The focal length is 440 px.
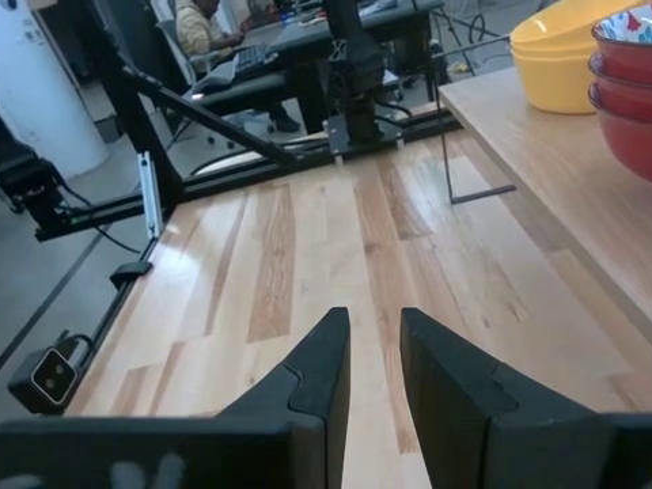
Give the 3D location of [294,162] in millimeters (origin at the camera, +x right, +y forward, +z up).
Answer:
(-56, 778, 144)

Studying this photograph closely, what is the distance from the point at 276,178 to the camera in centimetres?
78.4

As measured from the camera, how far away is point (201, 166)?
2.885 ft

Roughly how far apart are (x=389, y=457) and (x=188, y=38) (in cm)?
366.2

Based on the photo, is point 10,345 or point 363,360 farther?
point 10,345

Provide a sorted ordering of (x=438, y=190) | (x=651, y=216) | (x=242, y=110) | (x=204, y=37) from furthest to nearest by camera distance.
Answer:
(x=204, y=37) > (x=242, y=110) > (x=438, y=190) > (x=651, y=216)

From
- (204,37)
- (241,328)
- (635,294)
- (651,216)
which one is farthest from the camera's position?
(204,37)

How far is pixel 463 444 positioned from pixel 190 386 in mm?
396

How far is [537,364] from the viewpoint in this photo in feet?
1.112

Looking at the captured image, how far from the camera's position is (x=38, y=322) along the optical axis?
2.237m

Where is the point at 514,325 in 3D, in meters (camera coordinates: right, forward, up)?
(0.162, 0.376, -0.070)

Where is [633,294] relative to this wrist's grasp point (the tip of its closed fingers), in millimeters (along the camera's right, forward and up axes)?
(120, 77, -2)

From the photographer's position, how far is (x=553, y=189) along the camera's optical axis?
264 millimetres

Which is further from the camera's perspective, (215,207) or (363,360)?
(215,207)

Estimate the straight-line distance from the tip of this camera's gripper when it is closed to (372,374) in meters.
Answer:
0.281

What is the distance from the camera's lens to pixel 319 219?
61.9 cm

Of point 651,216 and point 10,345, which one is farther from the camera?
point 10,345

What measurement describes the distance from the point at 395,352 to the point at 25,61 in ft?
13.365

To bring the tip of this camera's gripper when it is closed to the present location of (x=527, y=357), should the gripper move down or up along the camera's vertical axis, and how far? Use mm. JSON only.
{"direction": "down", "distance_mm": 71}

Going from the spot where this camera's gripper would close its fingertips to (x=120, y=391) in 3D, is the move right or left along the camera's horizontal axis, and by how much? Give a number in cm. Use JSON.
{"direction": "left", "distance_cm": 21.7}

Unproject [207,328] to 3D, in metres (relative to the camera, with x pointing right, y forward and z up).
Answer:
(-0.130, 0.484, -0.092)

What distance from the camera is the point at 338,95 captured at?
0.711 metres

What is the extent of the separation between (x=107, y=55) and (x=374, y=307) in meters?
0.572

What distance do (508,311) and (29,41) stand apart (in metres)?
4.137

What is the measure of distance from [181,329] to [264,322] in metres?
0.102

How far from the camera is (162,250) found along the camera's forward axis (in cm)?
66.7

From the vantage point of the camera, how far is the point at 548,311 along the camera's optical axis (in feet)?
1.241
